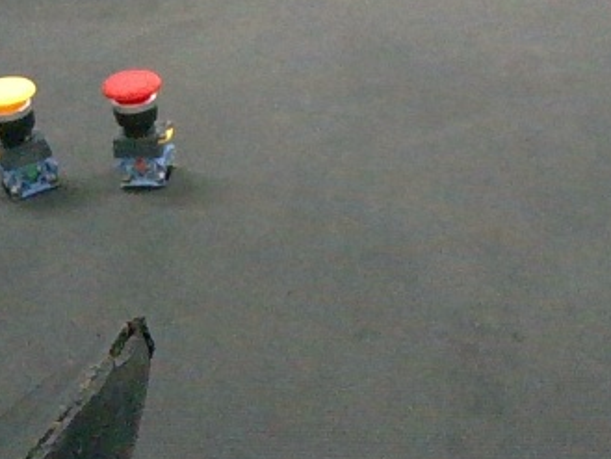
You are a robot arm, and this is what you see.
The fingertips would draw even with the dark conveyor belt at <452, 268> after a forward move of 29 cm.
Seen from the wrist camera, the dark conveyor belt at <452, 268> is offset from the fingertips by 3 cm to the right.
